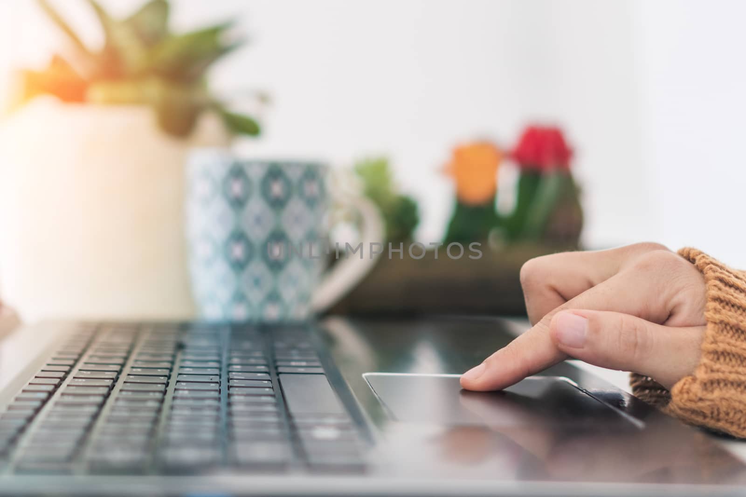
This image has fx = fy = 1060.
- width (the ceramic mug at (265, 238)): 10.2 centimeters
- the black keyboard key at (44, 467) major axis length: 1.6 centimeters
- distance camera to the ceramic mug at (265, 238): 57.6 centimeters
